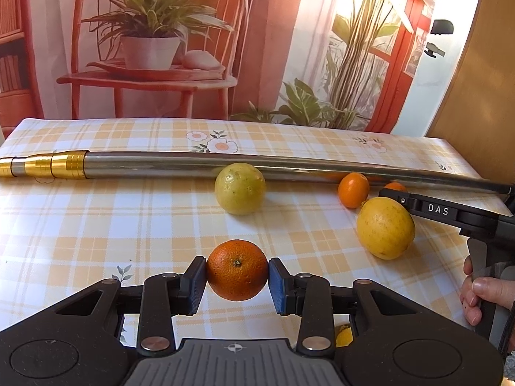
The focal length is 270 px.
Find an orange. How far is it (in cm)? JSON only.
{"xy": [237, 269], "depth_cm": 12.5}
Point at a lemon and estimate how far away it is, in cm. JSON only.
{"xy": [385, 227], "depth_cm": 20.4}
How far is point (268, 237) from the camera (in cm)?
23.1
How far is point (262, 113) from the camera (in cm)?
66.7
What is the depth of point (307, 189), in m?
0.284
